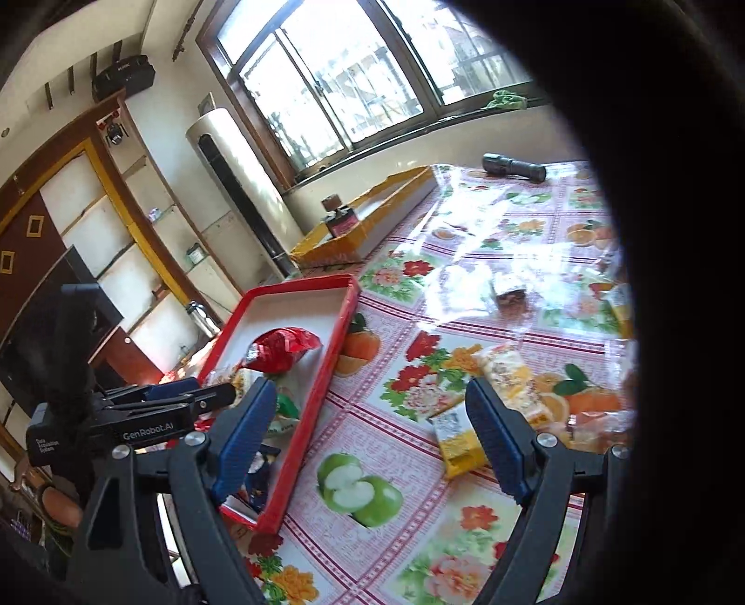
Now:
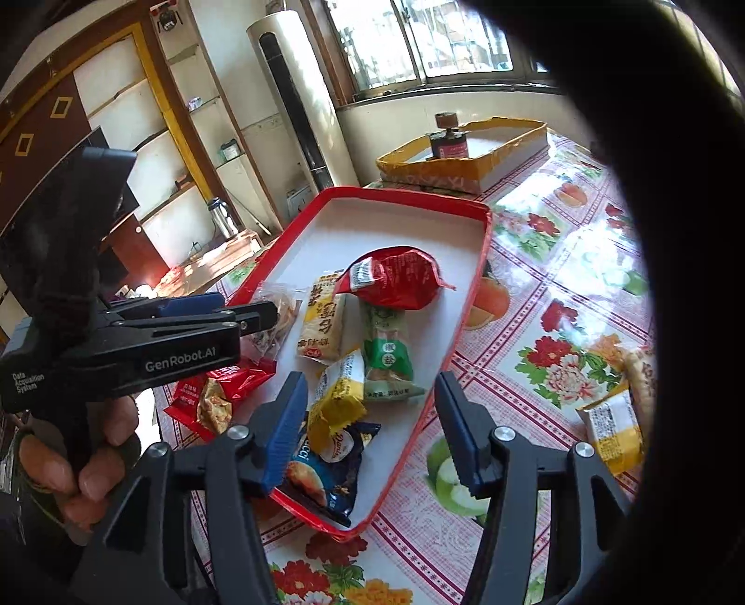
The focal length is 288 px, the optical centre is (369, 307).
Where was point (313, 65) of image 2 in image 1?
[251, 158]
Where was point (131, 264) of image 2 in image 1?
[126, 374]
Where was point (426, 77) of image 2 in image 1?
[352, 143]
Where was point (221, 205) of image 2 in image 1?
[198, 307]
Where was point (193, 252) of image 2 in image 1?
[182, 356]
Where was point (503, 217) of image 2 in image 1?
[379, 275]
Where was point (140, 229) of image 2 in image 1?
[129, 340]
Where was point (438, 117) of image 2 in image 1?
[323, 203]
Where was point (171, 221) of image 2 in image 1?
[156, 328]
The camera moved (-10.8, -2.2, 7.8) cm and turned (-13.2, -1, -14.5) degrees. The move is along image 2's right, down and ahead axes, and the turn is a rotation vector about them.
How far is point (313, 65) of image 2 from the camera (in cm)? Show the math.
Same point in image 1: (251, 158)
Lens distortion: too large to triangulate
Depth by eye ≈ 135.7 cm
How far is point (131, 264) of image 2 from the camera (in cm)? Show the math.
Same point in image 1: (126, 374)
Lens distortion: too large to triangulate
Depth by eye ≈ 148.7 cm
